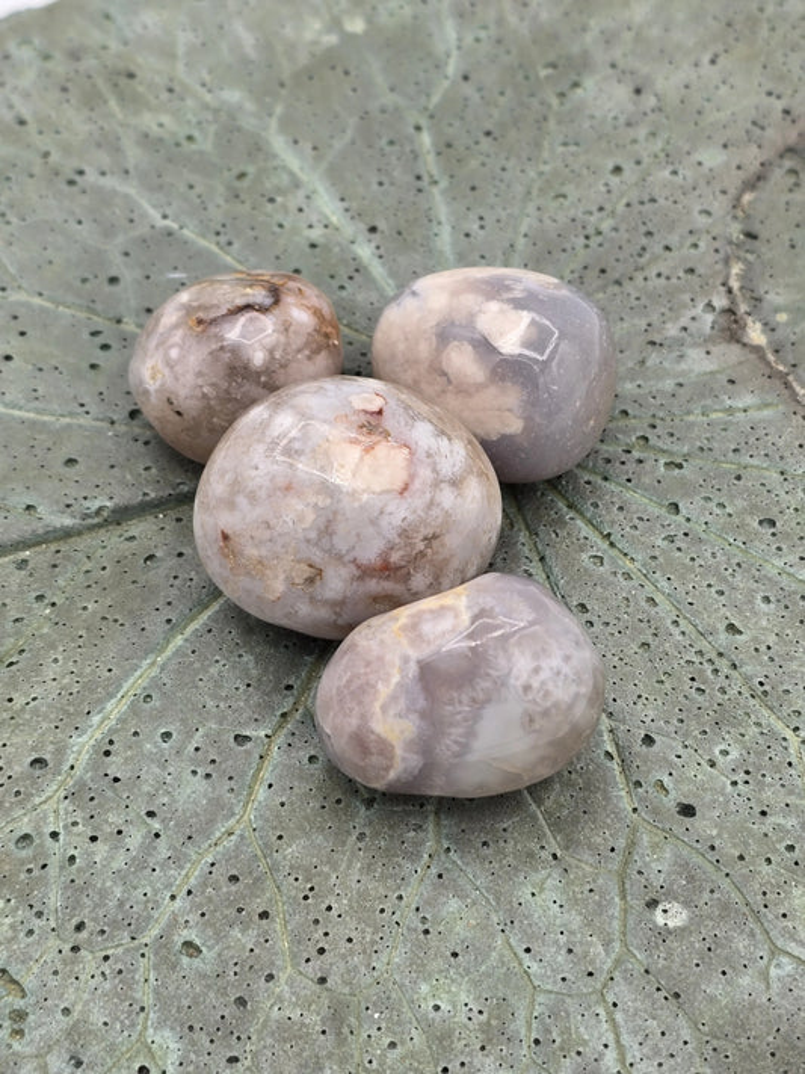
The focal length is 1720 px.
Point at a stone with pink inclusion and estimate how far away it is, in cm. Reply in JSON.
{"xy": [345, 503], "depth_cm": 17.1}
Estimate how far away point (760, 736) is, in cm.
18.3
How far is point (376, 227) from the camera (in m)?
0.226
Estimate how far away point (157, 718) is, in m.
0.181
